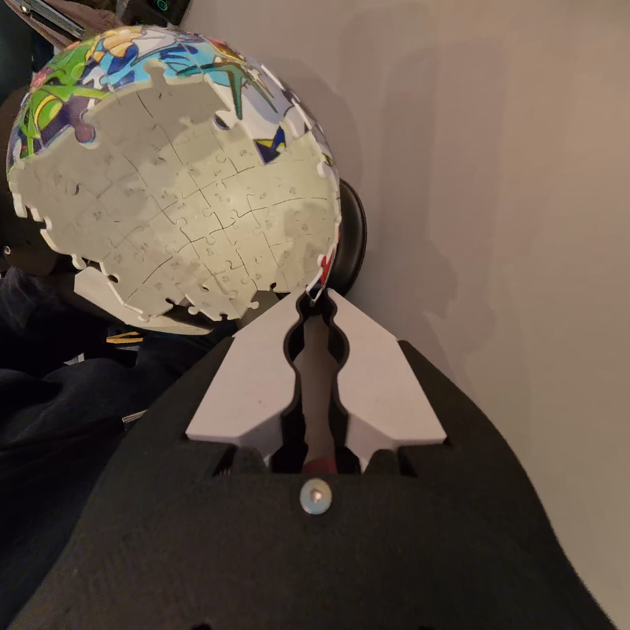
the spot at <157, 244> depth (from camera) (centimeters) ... 14.2
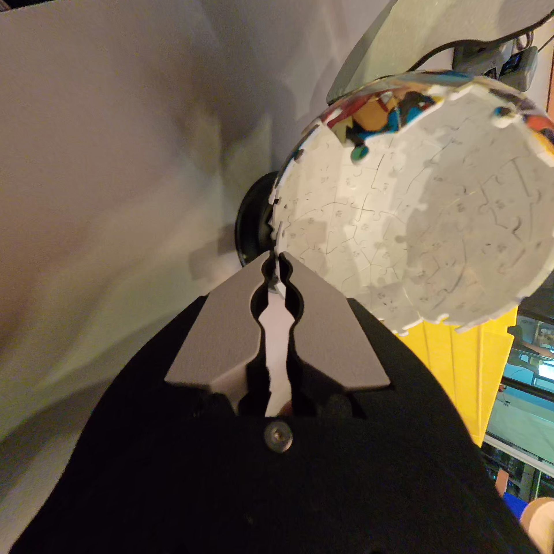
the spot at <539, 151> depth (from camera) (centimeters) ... 6.6
